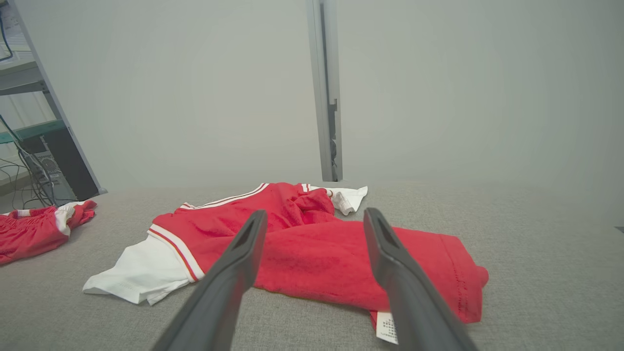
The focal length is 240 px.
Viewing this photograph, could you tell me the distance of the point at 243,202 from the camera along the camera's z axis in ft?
1.34

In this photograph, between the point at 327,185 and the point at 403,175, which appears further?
the point at 403,175

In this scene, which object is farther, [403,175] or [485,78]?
[403,175]

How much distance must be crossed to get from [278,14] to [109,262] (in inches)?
26.06

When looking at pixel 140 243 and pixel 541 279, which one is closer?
pixel 541 279

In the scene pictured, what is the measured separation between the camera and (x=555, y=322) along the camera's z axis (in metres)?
0.19

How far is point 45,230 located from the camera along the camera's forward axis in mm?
352

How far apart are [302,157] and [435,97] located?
0.41 m

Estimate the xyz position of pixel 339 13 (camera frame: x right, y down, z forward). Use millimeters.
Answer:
(68, -456, 599)

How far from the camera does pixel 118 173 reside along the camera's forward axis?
0.95 m

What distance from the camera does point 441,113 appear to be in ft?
2.14

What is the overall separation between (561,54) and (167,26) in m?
1.02

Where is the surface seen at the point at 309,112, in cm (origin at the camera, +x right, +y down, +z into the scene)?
(-0.9, -24.5, 72.1)

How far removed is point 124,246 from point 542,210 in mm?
611

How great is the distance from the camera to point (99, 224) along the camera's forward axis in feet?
1.37

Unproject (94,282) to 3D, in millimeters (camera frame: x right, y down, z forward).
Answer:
(-246, 99, 264)

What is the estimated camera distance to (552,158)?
0.64 metres

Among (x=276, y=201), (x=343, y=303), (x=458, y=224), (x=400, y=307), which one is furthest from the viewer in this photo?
(x=276, y=201)

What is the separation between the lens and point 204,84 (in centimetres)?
73.4

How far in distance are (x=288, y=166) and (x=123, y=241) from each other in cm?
52.4

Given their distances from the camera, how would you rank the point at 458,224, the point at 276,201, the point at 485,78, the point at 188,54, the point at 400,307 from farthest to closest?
the point at 188,54 > the point at 485,78 > the point at 276,201 > the point at 458,224 > the point at 400,307

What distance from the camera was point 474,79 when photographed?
599 mm

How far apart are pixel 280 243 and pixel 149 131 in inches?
32.84
